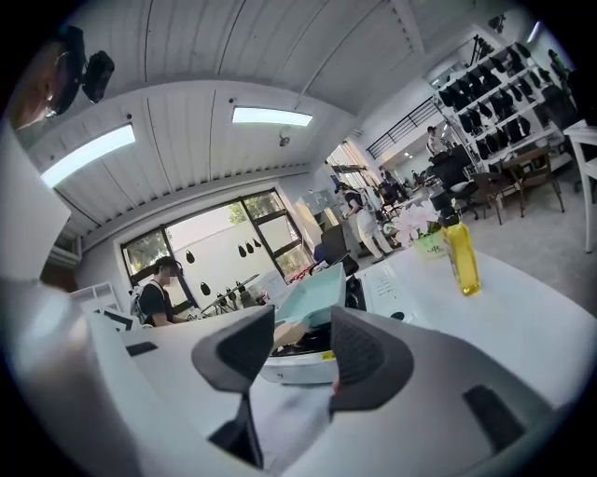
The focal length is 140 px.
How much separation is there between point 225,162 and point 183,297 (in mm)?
2529

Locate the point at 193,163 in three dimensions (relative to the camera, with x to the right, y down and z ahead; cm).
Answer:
(-171.3, -120.3, 175.4)

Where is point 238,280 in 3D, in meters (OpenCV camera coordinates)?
(-1.240, 0.819, 2.568)

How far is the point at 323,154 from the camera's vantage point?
3.387 metres

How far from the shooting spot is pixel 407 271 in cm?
37.4

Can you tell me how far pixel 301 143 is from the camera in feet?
9.251

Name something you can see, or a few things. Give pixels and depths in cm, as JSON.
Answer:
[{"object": "pan", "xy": [317, 293], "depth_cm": 37.4}]

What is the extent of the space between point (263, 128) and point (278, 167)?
4.600 ft

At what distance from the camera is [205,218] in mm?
2581

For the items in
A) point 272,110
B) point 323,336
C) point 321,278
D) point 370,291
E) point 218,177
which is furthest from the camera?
point 218,177

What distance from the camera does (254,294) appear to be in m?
2.598

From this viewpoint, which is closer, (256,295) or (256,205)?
(256,295)

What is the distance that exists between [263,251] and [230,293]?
109.1 cm

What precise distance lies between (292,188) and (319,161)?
1.141 metres

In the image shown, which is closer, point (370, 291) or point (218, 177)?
point (370, 291)

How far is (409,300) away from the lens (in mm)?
190

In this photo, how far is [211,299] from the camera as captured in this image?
2213mm

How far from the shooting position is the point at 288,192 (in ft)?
11.039
